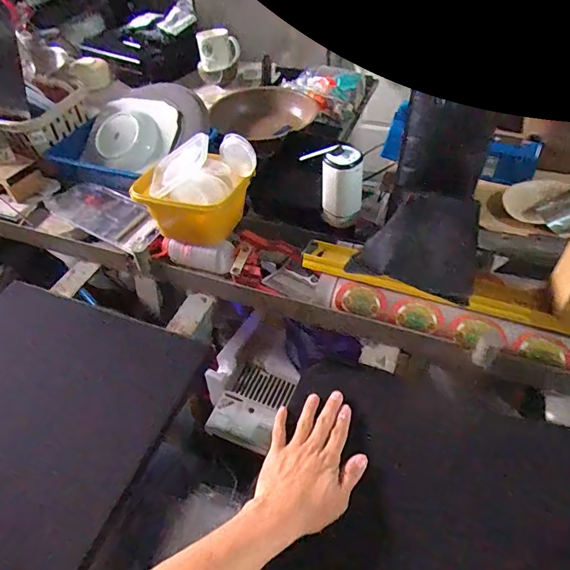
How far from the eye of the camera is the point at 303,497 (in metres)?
0.448

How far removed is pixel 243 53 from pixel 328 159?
1.642m

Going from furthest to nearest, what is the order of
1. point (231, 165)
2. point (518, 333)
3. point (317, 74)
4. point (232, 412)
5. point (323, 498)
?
point (317, 74) > point (232, 412) > point (231, 165) > point (518, 333) > point (323, 498)

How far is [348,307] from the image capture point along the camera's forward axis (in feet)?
2.091

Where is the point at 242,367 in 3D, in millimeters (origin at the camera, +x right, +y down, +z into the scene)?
(-114, 221, 1145)

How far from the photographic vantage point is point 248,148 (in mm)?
690

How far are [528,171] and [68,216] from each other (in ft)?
3.079

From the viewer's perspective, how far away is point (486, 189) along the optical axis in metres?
0.832

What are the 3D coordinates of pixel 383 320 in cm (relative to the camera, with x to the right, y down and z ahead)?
(14.5, 5.2, 62.5)

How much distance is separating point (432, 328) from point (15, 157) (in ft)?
3.019

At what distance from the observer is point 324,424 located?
0.530 metres

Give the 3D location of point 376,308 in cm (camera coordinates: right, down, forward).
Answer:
(13.5, 3.5, 62.5)

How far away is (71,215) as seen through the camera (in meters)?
0.884

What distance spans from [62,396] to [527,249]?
86.1cm

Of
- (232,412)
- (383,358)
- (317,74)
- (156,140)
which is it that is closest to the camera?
(383,358)

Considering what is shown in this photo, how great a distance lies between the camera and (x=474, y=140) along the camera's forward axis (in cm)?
73.2

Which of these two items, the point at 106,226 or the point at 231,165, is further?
the point at 106,226

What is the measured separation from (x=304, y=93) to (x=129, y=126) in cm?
46.8

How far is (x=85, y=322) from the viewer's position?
702mm

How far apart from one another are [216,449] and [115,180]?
2.172 ft

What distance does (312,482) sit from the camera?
465mm

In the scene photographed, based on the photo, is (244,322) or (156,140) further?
(244,322)

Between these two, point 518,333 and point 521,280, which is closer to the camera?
point 518,333
